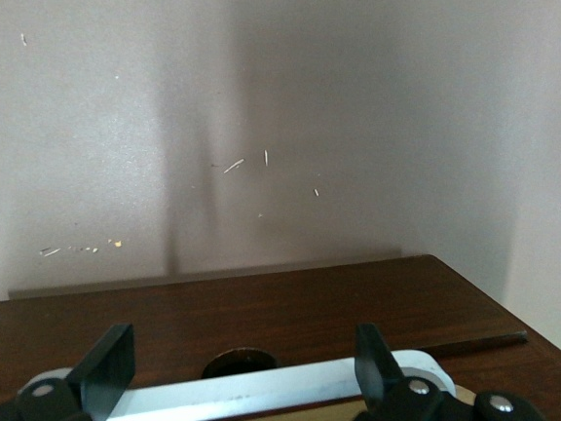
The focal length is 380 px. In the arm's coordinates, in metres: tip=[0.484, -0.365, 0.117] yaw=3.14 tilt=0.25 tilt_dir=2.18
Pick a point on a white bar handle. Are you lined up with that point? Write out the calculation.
White bar handle: pixel (276, 386)
Going straight down, the gripper lands at: (245, 334)
Error right in the image ≈ 0.008 m
Error up in the image ≈ 0.000 m
Image right, in the arm's axes = (cos(yaw), sin(yaw)) = (cos(3.14), sin(3.14)) = (-1.000, 0.002)
Image up, in the arm's axes = (-sin(yaw), cos(yaw)) = (-0.002, -1.000)
Move = error right × image right + error up × image up = 0.008 × (-1.000, 0.002) + 0.000 × (-0.002, -1.000) = (-0.008, 0.000) m
Target = tip + move = (0.484, -0.365) + (-0.008, 0.000) = (0.476, -0.365) m
Distance to move = √((-0.008)² + 0.000²) = 0.008 m
Lined up (within 0.02 m)? 0.008 < 0.02, so yes
